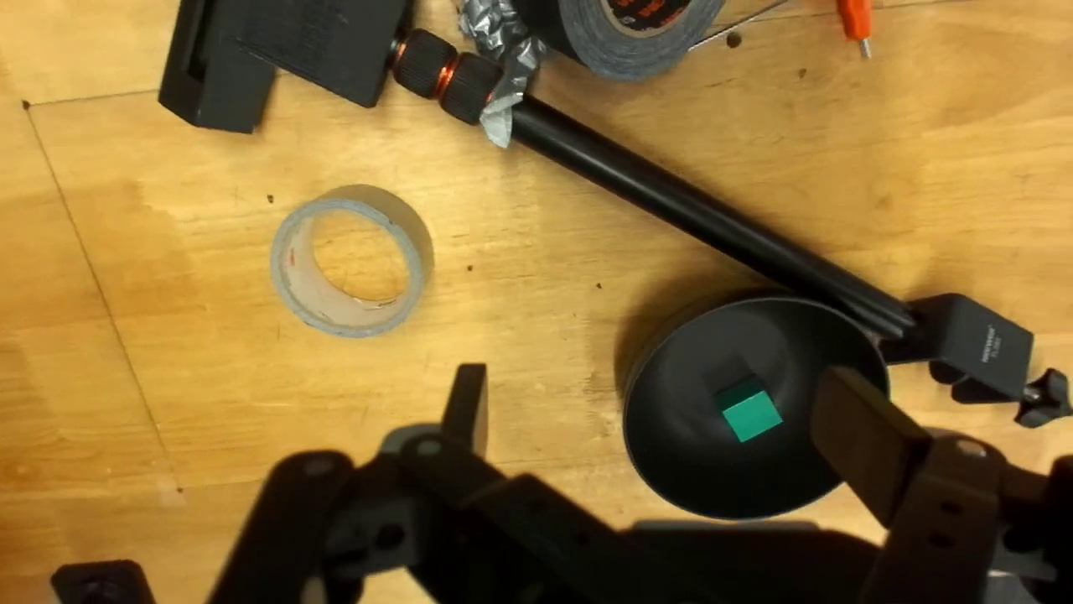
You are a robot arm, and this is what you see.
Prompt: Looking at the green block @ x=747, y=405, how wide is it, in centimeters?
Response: 3.4 cm

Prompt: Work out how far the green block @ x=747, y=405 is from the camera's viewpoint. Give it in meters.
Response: 0.439 m

